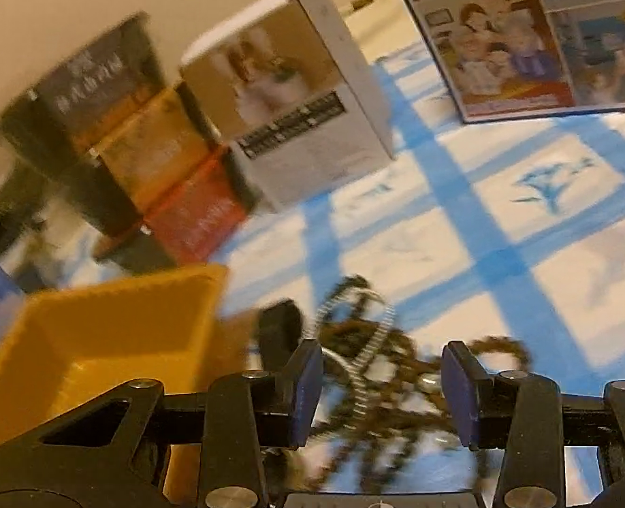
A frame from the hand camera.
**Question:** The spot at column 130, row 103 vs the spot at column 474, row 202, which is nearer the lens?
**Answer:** The spot at column 474, row 202, it seems.

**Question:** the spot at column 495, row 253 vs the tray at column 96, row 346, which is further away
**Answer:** That's the tray at column 96, row 346.

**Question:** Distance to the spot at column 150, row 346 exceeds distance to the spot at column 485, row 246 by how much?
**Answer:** I'd say 0.093 meters.

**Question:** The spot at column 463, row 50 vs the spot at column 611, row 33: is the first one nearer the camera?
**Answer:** no

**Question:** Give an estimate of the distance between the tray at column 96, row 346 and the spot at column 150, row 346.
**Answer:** 0.057 meters or so.

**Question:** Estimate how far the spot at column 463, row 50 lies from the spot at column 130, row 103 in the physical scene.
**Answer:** Approximately 0.318 meters.

